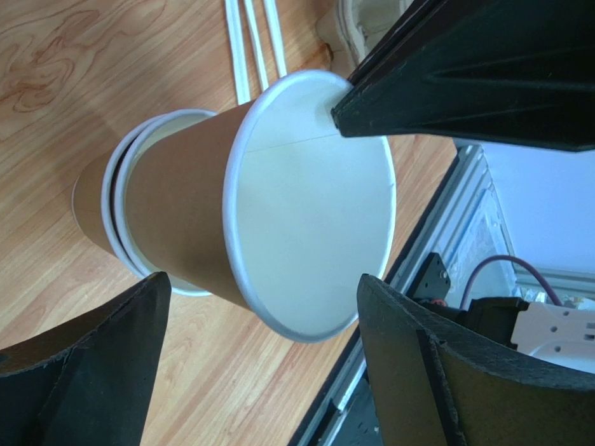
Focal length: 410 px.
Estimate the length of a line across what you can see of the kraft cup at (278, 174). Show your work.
Real size ~ 7.8 cm
Edge pixels: (216, 294), (332, 73)
Size in pixels = sqrt((332 - 216)**2 + (294 - 73)**2) = 250 px
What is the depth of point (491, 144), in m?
0.637
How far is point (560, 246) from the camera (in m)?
0.699
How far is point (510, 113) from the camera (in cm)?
12.8
